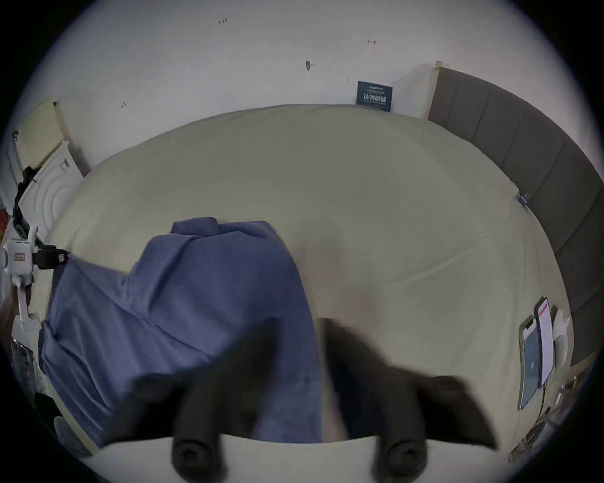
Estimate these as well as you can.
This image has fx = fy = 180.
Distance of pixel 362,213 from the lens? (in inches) Roughly 8.0 in.
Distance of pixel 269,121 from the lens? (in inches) Roughly 17.4 in.
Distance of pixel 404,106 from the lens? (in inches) Roughly 24.3 in.
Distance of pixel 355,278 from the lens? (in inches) Roughly 6.2 in.
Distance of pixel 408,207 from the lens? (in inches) Roughly 8.3 in.
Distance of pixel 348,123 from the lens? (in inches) Roughly 16.3 in.
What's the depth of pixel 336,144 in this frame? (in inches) The depth is 12.5 in.
